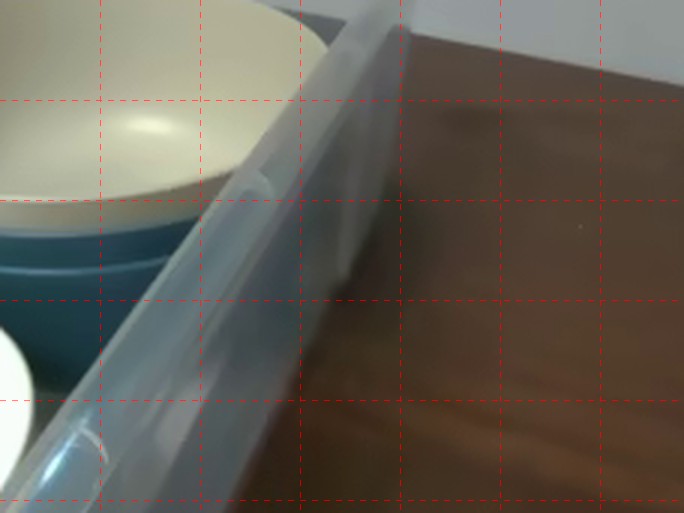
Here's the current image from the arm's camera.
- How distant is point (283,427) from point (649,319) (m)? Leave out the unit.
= 0.161
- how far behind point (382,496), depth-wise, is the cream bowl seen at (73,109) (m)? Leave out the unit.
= 0.095
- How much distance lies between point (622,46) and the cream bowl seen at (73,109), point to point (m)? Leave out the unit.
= 0.339
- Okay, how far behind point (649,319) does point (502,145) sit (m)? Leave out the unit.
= 0.120
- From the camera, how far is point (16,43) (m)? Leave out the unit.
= 0.400
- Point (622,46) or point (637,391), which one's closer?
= point (637,391)
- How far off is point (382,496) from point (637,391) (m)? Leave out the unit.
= 0.110
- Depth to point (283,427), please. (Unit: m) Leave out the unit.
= 0.348
